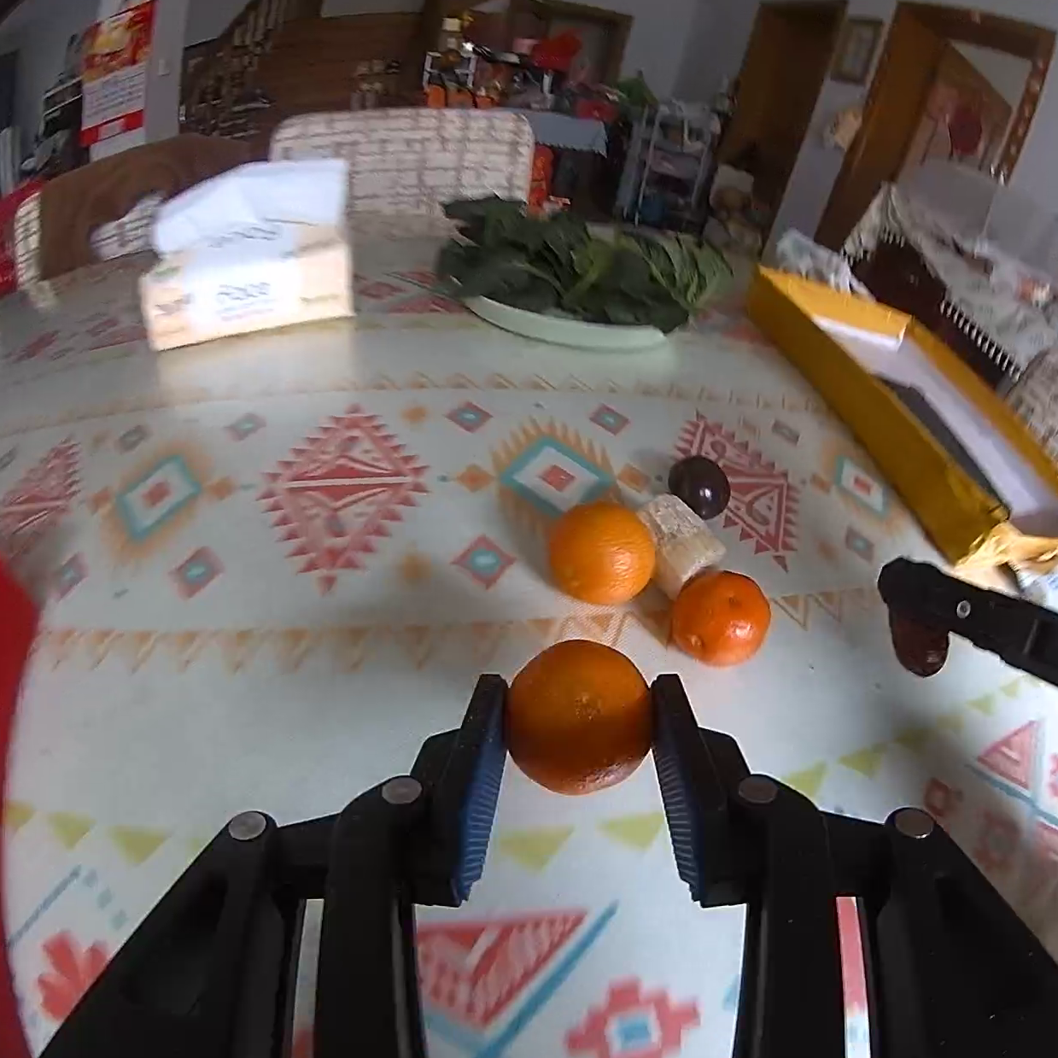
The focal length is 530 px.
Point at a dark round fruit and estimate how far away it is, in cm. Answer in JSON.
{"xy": [698, 480], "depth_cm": 21.3}
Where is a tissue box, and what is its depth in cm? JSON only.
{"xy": [261, 275], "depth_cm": 23.7}
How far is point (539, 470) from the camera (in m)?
0.228
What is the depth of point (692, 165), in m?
2.942
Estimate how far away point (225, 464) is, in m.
0.195
